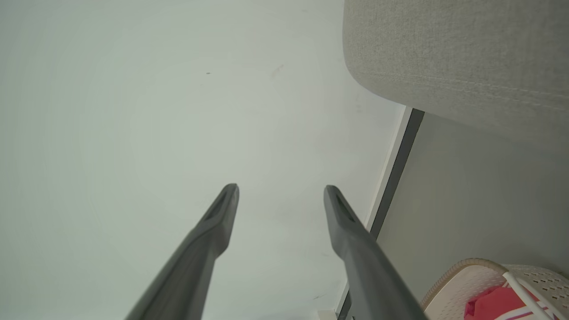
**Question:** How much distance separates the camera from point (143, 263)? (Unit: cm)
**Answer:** 79.0 cm

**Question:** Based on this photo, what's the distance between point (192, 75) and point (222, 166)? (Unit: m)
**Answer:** 0.247 m

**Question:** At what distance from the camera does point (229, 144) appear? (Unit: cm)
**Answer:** 60.7 cm

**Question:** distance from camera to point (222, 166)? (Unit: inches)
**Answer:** 25.1 in

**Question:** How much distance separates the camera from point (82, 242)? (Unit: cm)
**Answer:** 71.4 cm

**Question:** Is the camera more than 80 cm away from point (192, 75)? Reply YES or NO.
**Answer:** NO

